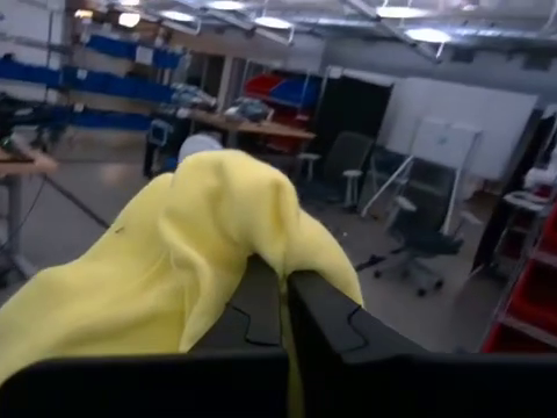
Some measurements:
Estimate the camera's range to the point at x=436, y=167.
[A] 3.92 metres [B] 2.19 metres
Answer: A
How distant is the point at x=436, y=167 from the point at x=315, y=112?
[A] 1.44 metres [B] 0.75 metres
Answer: A
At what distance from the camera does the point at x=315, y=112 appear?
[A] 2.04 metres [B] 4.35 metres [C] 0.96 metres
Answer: B
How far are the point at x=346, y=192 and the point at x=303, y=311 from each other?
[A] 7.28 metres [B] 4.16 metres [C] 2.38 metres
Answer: B
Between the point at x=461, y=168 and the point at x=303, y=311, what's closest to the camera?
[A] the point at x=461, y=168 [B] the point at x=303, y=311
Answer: B
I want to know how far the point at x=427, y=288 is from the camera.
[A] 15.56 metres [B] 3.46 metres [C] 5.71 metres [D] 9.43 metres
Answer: B
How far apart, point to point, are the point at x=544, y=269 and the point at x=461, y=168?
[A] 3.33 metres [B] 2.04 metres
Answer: B
